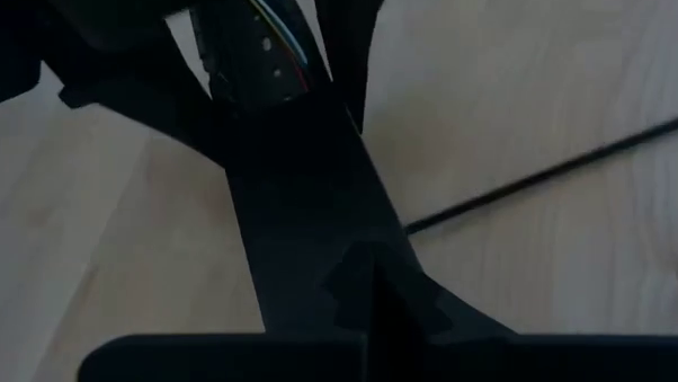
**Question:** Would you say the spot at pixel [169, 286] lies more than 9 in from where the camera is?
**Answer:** No.

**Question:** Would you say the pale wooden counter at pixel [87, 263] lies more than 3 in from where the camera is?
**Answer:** Yes.

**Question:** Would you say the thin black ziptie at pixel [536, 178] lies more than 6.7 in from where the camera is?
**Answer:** No.

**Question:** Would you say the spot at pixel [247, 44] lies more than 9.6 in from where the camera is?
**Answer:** No.

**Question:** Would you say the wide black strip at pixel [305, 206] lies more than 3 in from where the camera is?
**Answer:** Yes.

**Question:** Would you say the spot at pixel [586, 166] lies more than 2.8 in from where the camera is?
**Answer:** Yes.

